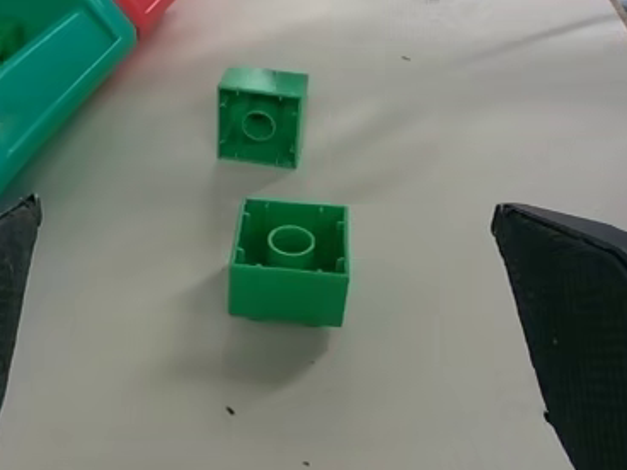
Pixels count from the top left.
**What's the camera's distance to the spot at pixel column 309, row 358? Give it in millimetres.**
180 mm

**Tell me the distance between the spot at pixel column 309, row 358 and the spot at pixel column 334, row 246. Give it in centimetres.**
3.2 cm

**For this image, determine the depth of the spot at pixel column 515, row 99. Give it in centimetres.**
29.9 cm

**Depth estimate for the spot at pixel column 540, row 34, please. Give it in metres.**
0.353 m

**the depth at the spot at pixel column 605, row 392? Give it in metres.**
0.081 m

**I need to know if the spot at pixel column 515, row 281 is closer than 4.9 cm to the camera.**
nope

